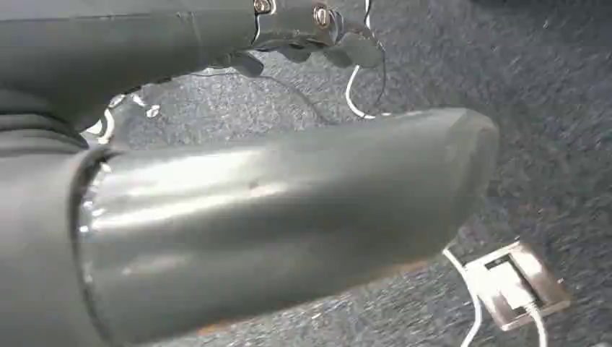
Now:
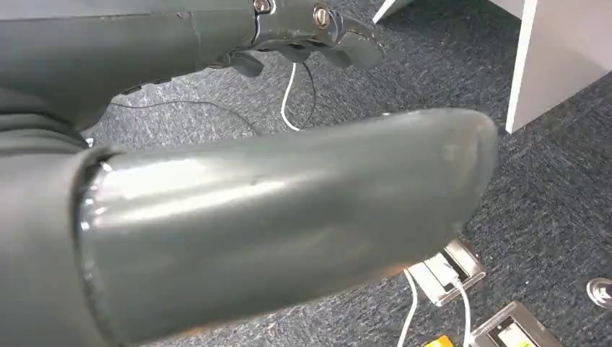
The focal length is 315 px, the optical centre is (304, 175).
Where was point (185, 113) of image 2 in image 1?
[245, 87]
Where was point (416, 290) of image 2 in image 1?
[480, 308]
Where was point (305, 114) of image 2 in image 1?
[371, 98]
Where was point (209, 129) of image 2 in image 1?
[269, 105]
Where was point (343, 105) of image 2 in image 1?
[414, 91]
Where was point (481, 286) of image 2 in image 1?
[562, 317]
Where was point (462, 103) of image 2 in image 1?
[563, 98]
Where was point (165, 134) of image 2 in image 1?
[225, 107]
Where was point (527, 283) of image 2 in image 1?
out of view
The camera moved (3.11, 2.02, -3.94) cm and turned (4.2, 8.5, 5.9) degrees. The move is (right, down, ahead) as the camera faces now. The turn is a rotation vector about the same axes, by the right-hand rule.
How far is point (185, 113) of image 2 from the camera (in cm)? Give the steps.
Match in image 1: (245, 87)
Lens distortion: small
With the camera's turn undone = (245, 87) rotated by (-4.2, -8.5, -5.9) degrees = (188, 117)
Disparity in y = 117 - 113 = 4 px, too small to triangulate
Estimated depth ≈ 96.2 cm
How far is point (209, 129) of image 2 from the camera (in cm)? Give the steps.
Match in image 1: (269, 105)
Lens distortion: small
With the camera's turn undone = (269, 105) rotated by (-4.2, -8.5, -5.9) degrees = (215, 134)
Disparity in x = 215 - 209 = 6 px, too small to triangulate
Estimated depth ≈ 91.6 cm
